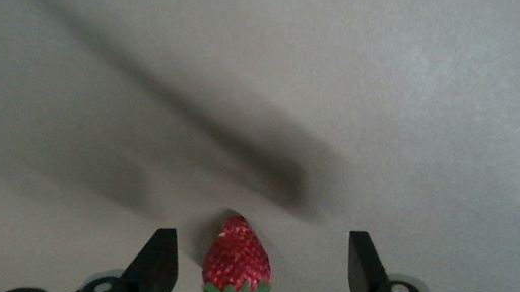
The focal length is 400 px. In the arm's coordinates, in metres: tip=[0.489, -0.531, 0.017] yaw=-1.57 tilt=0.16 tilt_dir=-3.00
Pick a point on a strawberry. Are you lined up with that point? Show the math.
Strawberry: pixel (236, 266)
Spot straight below the gripper: (263, 250)
Error right in the picture ≈ -0.011 m
Error up in the picture ≈ -0.001 m
Picture right, in the arm's axes = (cos(yaw), sin(yaw)) = (cos(-1.57), sin(-1.57)) = (0.001, -1.000)
Picture up, in the arm's axes = (-sin(yaw), cos(yaw)) = (1.000, 0.001)
Move = error right * picture right + error up * picture up = -0.011 * (0.001, -1.000) + (-0.001) * (1.000, 0.001) = (-0.001, 0.011) m
Target = tip + move = (0.489, -0.531) + (-0.001, 0.011) = (0.488, -0.520) m
Distance to move = sqrt((-0.001)^2 + 0.011^2) = 0.011 m
Lined up (within 0.02 m)? 0.011 < 0.02, so yes
